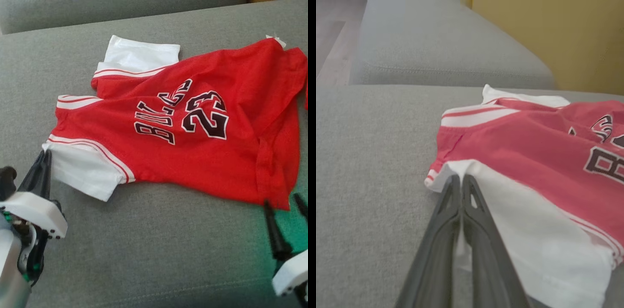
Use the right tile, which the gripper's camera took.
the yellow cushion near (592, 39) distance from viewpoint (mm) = 562
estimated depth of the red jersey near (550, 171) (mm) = 181
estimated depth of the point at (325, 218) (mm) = 140
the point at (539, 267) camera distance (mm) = 121
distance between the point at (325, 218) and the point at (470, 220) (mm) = 123
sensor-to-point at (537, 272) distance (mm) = 120
